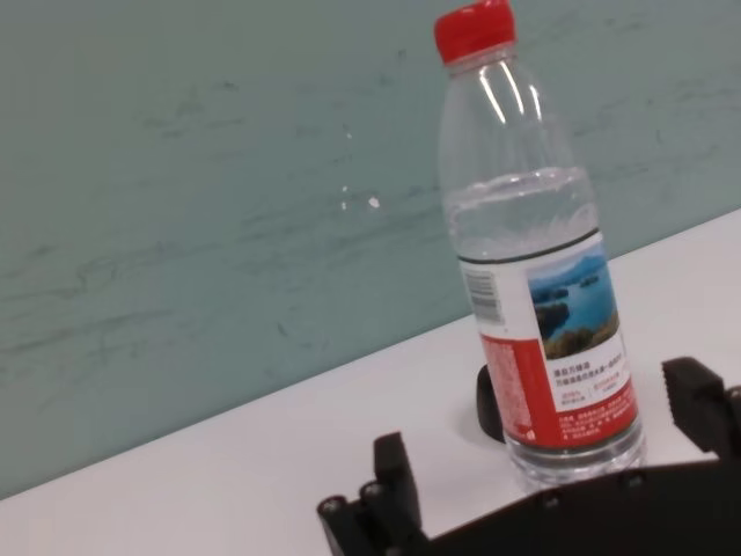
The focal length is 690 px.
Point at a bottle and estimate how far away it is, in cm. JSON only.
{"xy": [535, 256], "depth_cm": 28.2}
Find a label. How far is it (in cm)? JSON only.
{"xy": [555, 353], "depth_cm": 29.2}
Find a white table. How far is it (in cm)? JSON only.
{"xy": [268, 465], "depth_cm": 45.0}
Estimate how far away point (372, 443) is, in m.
0.440
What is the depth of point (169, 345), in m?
0.536
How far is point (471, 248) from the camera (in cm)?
29.6
